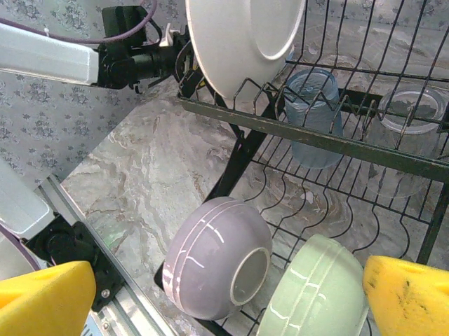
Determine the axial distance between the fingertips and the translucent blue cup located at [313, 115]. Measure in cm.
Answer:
26.9 centimeters
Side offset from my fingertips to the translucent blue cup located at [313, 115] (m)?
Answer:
right 0.111 meters
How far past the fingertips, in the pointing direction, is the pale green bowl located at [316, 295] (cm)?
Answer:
9.1 centimeters
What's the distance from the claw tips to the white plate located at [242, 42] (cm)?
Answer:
19.0 centimeters
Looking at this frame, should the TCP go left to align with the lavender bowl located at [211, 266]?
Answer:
yes
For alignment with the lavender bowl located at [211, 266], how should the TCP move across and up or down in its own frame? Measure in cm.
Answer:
left 1.5 centimeters, then down 14.2 centimeters
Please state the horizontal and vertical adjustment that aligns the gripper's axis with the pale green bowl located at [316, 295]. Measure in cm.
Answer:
right 7.5 centimeters, then down 12.2 centimeters
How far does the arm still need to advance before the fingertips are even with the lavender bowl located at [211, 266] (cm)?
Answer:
14.5 centimeters
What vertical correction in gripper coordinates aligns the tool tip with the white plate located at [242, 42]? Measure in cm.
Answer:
up 7.0 centimeters
